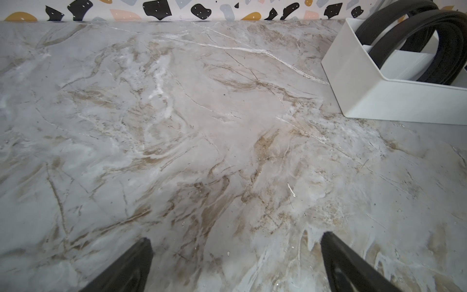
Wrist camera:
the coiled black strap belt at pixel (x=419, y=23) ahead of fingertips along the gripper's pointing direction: 21.9 cm
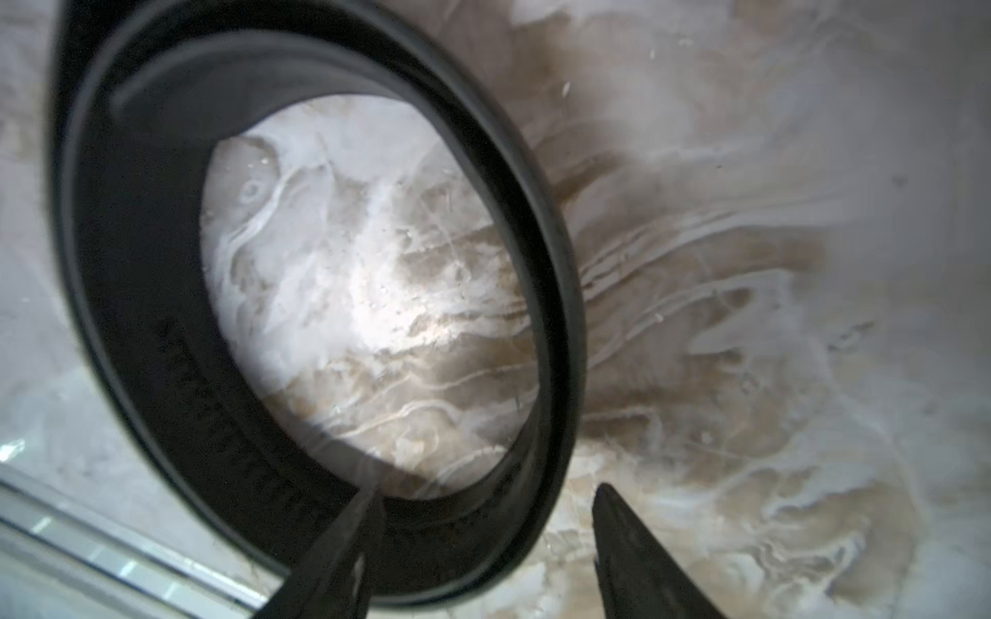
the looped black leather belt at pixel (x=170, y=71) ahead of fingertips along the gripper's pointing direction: 2.4 cm
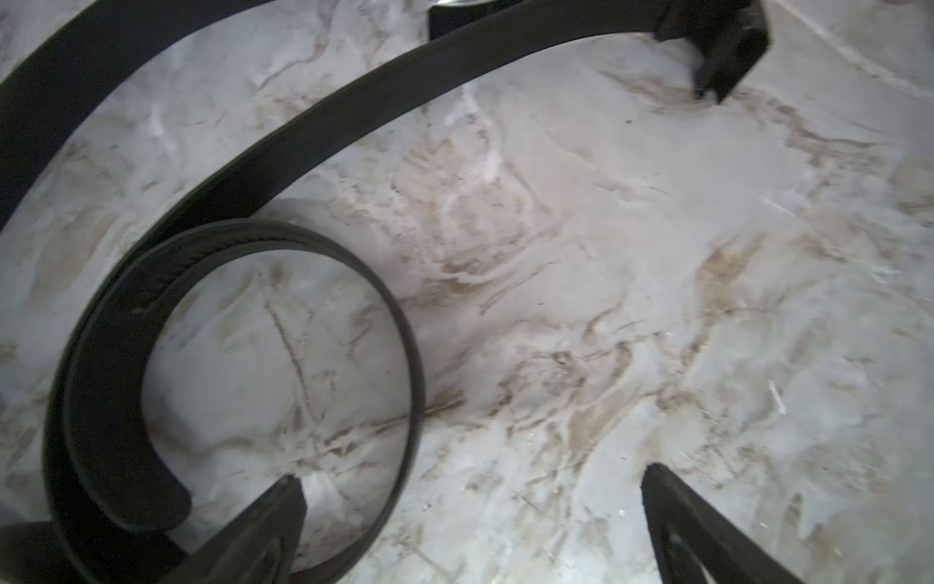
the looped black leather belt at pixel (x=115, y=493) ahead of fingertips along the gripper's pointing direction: 2.8 cm
